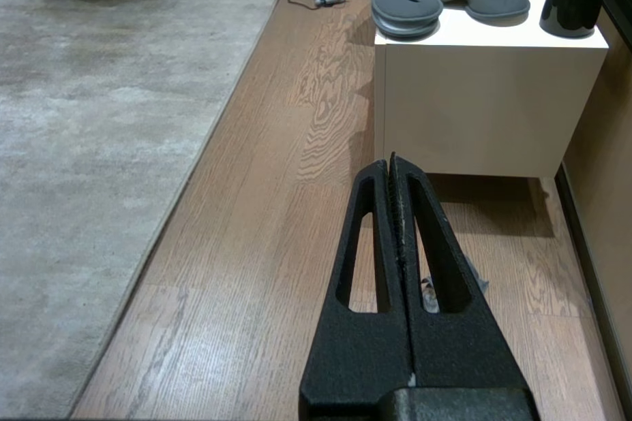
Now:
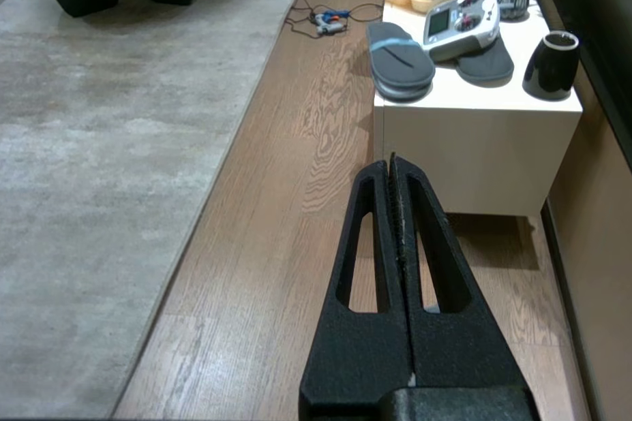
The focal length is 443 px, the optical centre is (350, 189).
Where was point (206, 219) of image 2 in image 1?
[193, 186]
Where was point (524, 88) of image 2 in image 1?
[542, 26]
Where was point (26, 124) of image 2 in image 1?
[5, 93]
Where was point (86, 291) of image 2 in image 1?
[60, 260]
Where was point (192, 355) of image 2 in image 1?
[173, 328]
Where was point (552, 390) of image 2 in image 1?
[573, 363]
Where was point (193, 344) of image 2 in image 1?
[175, 315]
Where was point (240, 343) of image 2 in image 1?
[226, 315]
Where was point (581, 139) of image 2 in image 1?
[604, 89]
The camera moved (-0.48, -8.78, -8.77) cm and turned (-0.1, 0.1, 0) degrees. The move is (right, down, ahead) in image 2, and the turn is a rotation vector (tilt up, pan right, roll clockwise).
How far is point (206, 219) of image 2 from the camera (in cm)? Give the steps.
In image 1: (193, 186)
Lens distortion: small
With the camera's turn undone = (193, 186) rotated by (0.1, -0.1, 0) degrees = (192, 185)
Parallax in y = 185 - 219 = -34 px
Pixels from centre = 185 - 189 = -4 px
Depth = (focal length * move down - pixels from centre * move ahead) / parallax = (443 * (-8.78) - (-4) * (-8.77)) / (-34) = (-3889.54 - 35.08) / (-34) = -3924.62 / (-34) = 115.4 cm
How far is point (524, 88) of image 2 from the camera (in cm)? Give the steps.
In image 1: (542, 26)
Lens distortion: small
With the camera's turn undone = (542, 26) rotated by (0.1, -0.1, 0) degrees = (541, 25)
Parallax in y = 25 - 88 = -63 px
Pixels from centre = 25 - 189 = -164 px
Depth = (focal length * move down - pixels from centre * move ahead) / parallax = (443 * (-8.78) - (-164) * (-8.77)) / (-63) = (-3889.54 - 1438.28) / (-63) = -5327.82 / (-63) = 84.6 cm
